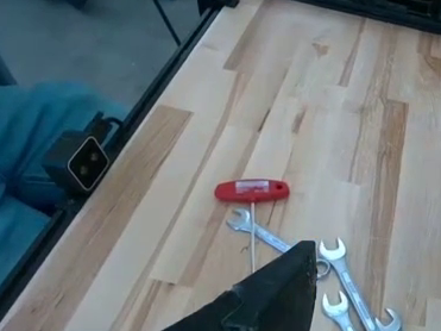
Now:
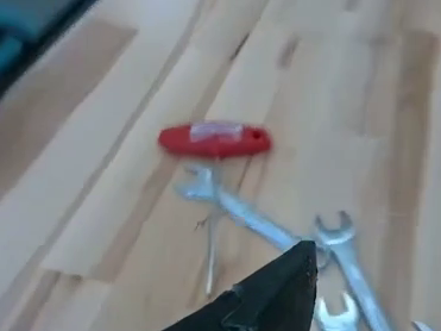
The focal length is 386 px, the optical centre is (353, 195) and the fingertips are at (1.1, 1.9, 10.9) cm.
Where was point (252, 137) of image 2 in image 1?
[276, 188]
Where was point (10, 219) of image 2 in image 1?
[126, 248]
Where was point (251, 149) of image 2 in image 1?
[275, 196]
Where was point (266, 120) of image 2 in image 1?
[285, 176]
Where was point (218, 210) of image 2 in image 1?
[255, 238]
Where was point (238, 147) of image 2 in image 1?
[267, 195]
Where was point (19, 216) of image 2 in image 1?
[131, 245]
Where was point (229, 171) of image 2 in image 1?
[261, 212]
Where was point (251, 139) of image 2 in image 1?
[275, 190]
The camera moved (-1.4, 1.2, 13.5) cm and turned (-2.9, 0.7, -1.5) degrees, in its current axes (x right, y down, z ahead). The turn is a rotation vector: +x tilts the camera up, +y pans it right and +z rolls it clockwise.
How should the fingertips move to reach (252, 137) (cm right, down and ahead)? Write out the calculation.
Match in image 1: (276, 188)
Lens distortion: small
Without the rotation = (276, 188) rotated by (2.9, -0.7, 1.5) degrees = (271, 166)
Disparity in y = 166 − 137 = 29 px
Pixels from centre = 166 − 195 = -29 px
Depth = (focal length × move down − pixels from centre × move ahead) / disparity = (386 × 1.2 − (-29) × 13.5) / 29 = (463.2 − (-391.5)) / 29 = 854.7 / 29 = 29.5 cm
Right of the camera = (x − centre x) × depth / focal length = (252 − 353) × 29.5 / 386 = -7.7 cm
Down from the camera = (y − centre y) × depth / focal length = (137 − 195) × 29.5 / 386 = -4.4 cm
Offset = (right, down, depth) − fingertips = (-7.7, -4.4, 29.5) − (1.1, 1.9, 10.9) = (-8.8, -6.3, 18.6) cm
Between the fingers? no
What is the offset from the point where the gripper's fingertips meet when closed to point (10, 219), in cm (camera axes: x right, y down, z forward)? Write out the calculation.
Match in image 1: (126, 248)
Lens distortion: small
Without the rotation = (126, 248) rotated by (2.9, -0.7, 1.5) degrees = (120, 223)
Disparity in x = 120 − 10 = 110 px
Pixels from centre = 120 − 353 = -233 px
Depth = (focal length × move right − pixels from centre × move ahead) / disparity = (386 × (-1.4) − (-233) × 13.5) / 110 = (-540.4 − (-3145.5)) / 110 = 2605.1 / 110 = 23.7 cm
Right of the camera ≈ -21.4 cm
Down from the camera ≈ 1.5 cm
Offset = (right, down, depth) − fingertips = (-21.4, 1.5, 23.7) − (1.1, 1.9, 10.9) = (-22.5, -0.4, 12.8) cm
Between the fingers? no
